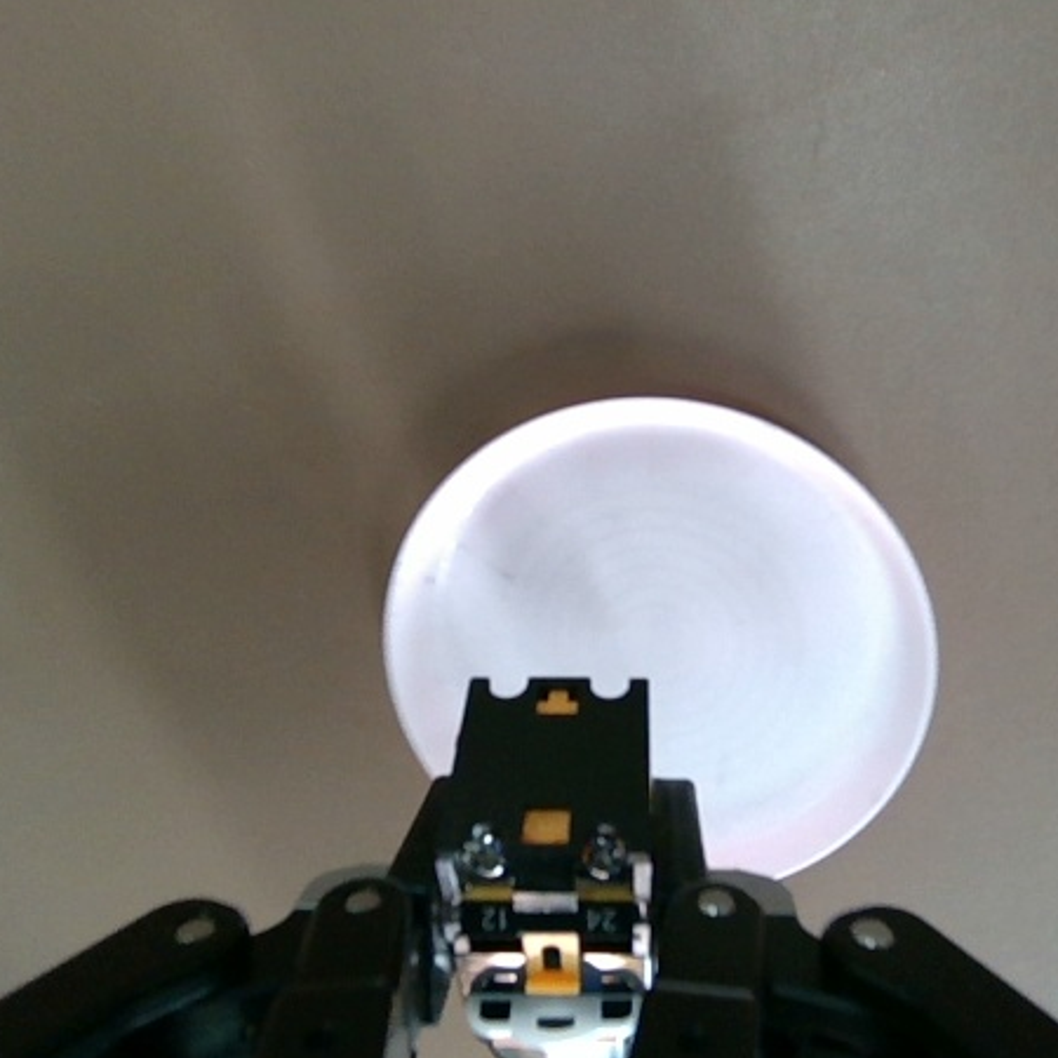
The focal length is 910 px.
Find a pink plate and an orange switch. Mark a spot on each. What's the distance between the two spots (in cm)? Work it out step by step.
Pink plate: at (741, 617), depth ≈ 30.6 cm
Orange switch: at (551, 769), depth ≈ 13.1 cm
Difference across the image ≈ 4.9 cm
Depth difference = 30.6 − 13.1 = 17.5 cm
Total distance = √(difference across the image² + depth difference²) = √(4.9² + 17.5²) = 18.2 cm
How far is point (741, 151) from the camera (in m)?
0.267
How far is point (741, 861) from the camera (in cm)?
32.8
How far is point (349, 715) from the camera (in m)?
0.341
